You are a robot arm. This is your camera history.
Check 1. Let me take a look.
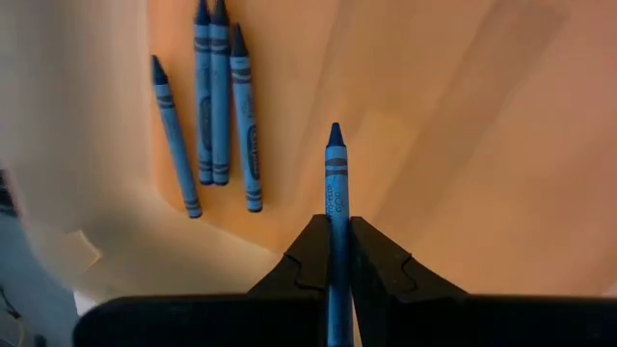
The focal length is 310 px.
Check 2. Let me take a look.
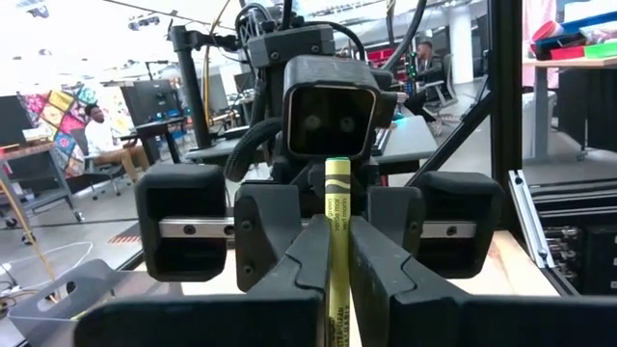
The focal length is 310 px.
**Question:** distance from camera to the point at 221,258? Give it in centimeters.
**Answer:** ~17.5 centimeters.

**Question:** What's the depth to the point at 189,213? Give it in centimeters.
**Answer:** ~16.2 centimeters.

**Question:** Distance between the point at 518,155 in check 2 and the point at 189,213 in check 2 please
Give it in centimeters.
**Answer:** ~50.4 centimeters.

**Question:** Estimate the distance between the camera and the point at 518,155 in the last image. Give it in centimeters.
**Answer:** ~48.2 centimeters.

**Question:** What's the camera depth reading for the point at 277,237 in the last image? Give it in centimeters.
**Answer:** ~13.5 centimeters.

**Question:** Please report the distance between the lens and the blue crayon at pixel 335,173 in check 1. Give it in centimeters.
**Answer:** ~10.2 centimeters.

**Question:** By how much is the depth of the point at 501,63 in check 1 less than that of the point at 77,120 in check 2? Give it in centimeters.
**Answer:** 452.0 centimeters.

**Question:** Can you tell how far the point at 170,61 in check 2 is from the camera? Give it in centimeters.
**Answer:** ~486.6 centimeters.

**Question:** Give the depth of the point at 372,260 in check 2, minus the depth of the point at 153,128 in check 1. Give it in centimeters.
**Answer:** -10.2 centimeters.

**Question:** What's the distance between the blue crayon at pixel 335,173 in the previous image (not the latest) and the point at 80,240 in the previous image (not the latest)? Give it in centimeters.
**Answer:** ~14.8 centimeters.

